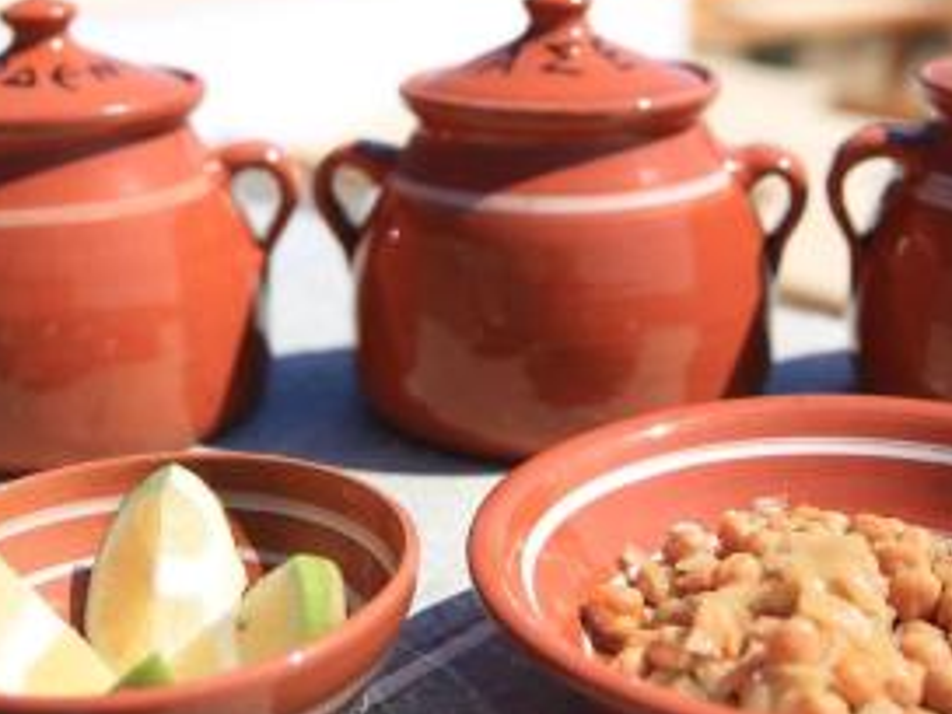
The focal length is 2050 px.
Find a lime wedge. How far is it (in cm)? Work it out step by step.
Pixel: (166, 579)
Opposite edges: (173, 673), (176, 467)
Size in the image = sqrt((176 - 173)**2 + (673 - 467)**2) = 206 px
Actual size ~ 5.1 cm
Distance from the camera = focal length * actual size / size in the image = 2050 * 5.1 / 206 = 50.8 cm
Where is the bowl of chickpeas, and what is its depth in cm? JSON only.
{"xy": [873, 607], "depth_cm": 48.6}
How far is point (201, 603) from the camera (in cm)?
50.1
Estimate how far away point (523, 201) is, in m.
0.635
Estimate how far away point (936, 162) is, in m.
0.651
